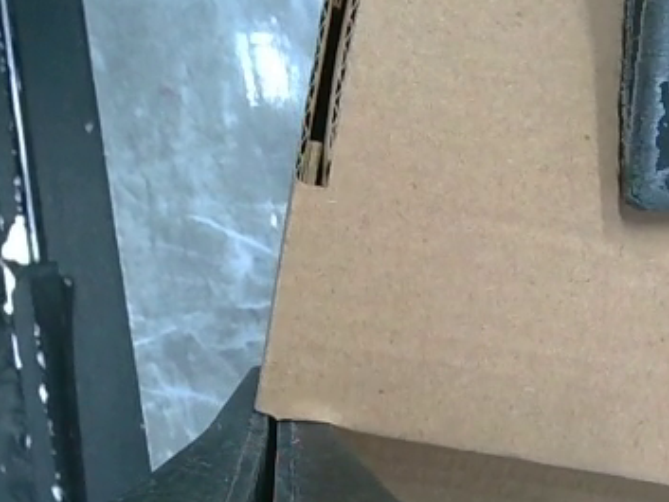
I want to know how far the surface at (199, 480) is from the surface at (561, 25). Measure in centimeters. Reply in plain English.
7.8 centimetres or so.
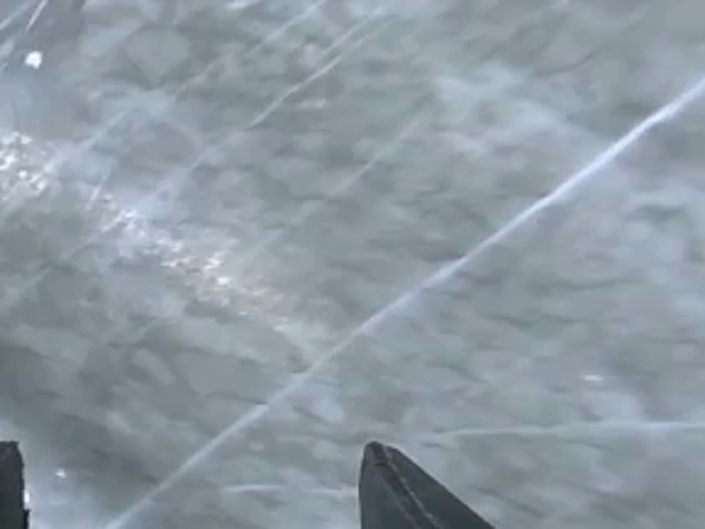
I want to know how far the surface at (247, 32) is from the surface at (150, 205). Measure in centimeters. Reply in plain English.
6.4 centimetres or so.
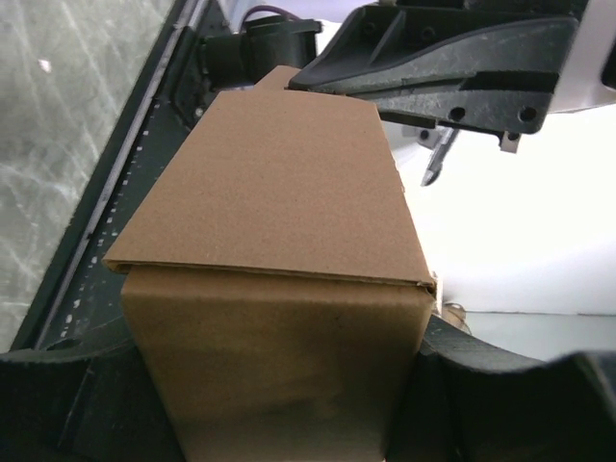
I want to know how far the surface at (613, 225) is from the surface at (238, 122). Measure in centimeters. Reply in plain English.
165.0 centimetres or so.
